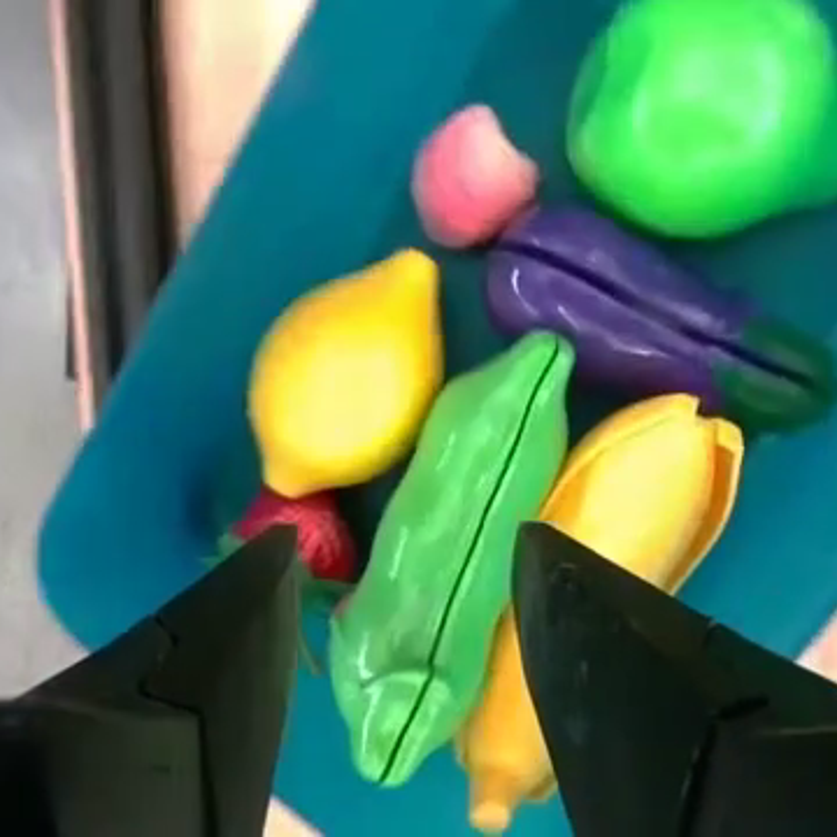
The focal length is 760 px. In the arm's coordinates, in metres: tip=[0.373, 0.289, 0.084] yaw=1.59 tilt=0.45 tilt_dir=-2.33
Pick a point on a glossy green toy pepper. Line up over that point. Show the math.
Glossy green toy pepper: at (419, 614)
Where the gripper would land: (459, 518)
Error right in the picture ≈ -0.006 m
Error up in the picture ≈ -0.018 m
Picture right, in the arm's axes = (cos(yaw), sin(yaw)) = (cos(1.59), sin(1.59)) = (-0.019, 1.000)
Picture up, in the arm's axes = (-sin(yaw), cos(yaw)) = (-1.000, -0.019)
Move = error right · picture right + error up · picture up = -0.006 · (-0.019, 1.000) + (-0.018) · (-1.000, -0.019) = (0.018, -0.006) m
Goal = tip + move = (0.373, 0.289) + (0.018, -0.006) = (0.391, 0.283) m
Length of the move = √(0.018² + (-0.006)²) = 0.019 m
Lined up to begin with (within 0.02 m)? 0.019 < 0.02, so yes
